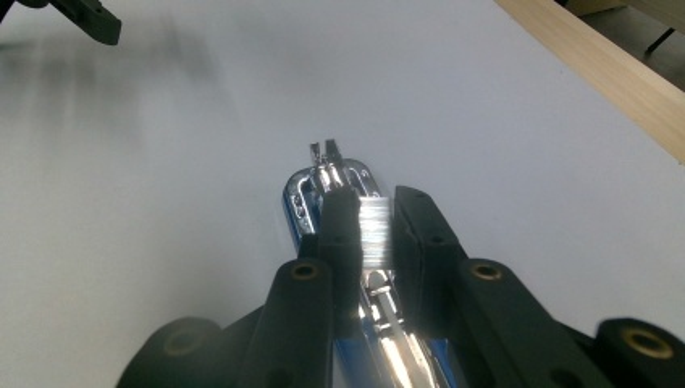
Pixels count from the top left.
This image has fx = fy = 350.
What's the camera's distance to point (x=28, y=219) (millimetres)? Depth: 220 mm.
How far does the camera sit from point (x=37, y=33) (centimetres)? Roughly 34.8 cm from the viewpoint.
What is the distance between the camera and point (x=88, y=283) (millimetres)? The depth is 194 mm.
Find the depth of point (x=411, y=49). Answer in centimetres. Around 31.8 cm.
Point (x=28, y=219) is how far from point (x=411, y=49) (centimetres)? 31.6 cm or so.
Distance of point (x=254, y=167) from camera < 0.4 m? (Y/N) Y
